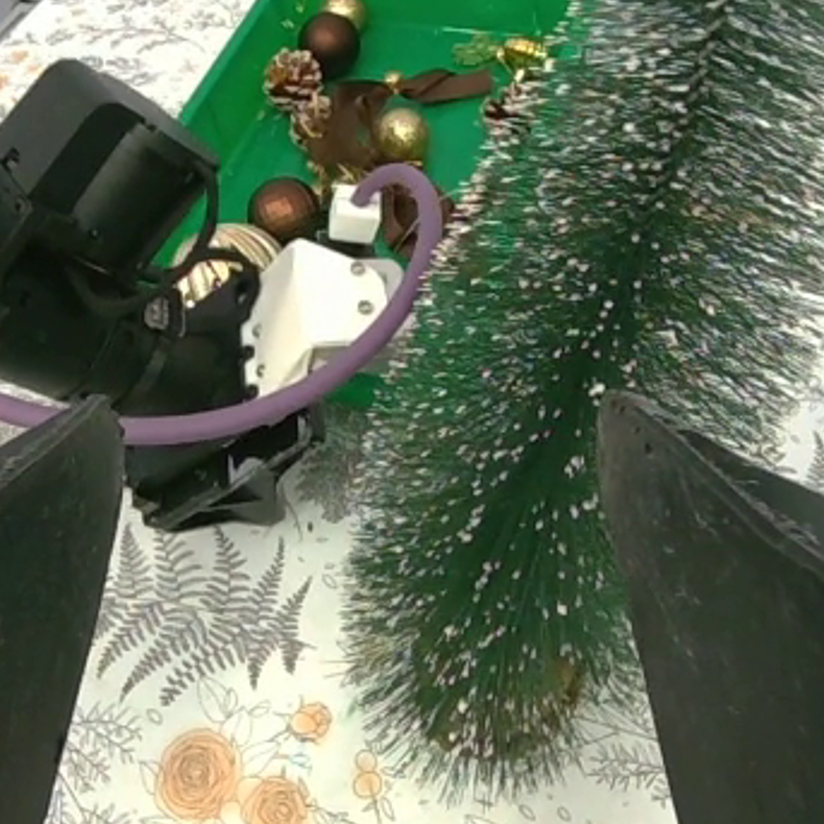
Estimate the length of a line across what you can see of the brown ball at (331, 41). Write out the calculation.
Actual span ≈ 4.4 cm
Opposite edges: (314, 18), (351, 66)
Apparent span = sqrt((351 - 314)^2 + (66 - 18)^2) = 61 px
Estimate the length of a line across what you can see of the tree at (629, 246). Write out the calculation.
Actual span ≈ 8.7 cm
Opposite edges: (477, 178), (817, 331)
Apparent span = sqrt((817 - 477)^2 + (331 - 178)^2) = 373 px
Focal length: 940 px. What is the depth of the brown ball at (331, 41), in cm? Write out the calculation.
Distance = focal length * actual span / apparent span = 940 * 4.4 / 61 = 67.8 cm
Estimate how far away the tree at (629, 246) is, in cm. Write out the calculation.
Distance = focal length * actual span / apparent span = 940 * 8.7 / 373 = 21.9 cm
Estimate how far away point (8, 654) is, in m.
0.102
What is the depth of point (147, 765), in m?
0.440
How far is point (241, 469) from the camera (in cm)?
40.3
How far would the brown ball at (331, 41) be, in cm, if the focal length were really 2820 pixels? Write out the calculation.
Distance = focal length * actual span / apparent span = 2820 * 4.4 / 61 = 203.4 cm
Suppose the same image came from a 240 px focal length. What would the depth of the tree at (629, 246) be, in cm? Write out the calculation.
Distance = focal length * actual span / apparent span = 240 * 8.7 / 373 = 5.6 cm
